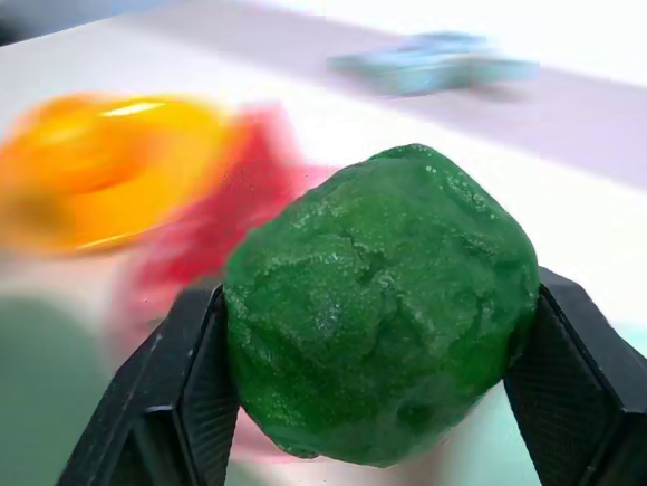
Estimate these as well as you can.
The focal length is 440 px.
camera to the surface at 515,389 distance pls 85 mm
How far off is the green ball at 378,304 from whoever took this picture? 65 mm
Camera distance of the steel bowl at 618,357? steel bowl not found
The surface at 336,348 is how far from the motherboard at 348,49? not in frame
